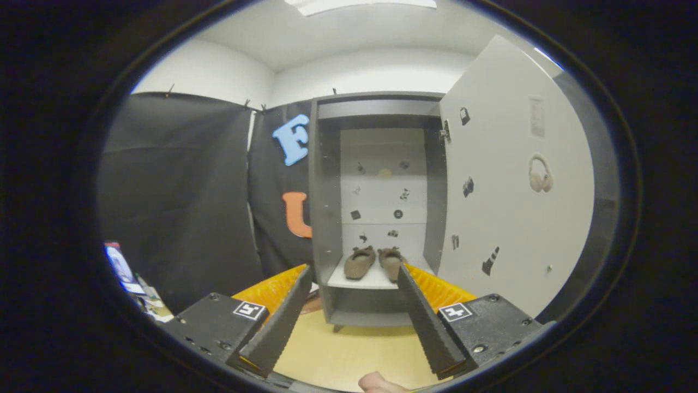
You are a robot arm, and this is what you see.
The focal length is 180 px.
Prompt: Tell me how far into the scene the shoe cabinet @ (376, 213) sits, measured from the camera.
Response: About 69.7 cm.

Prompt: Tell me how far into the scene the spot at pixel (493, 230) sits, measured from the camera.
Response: About 21.3 cm.

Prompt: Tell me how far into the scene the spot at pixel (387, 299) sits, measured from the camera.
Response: About 63.0 cm.

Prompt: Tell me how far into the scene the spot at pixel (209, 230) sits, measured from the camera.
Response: About 70.8 cm.

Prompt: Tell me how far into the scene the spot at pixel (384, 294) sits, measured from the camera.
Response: About 67.2 cm.

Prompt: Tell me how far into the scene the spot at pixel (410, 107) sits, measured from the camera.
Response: About 41.7 cm.

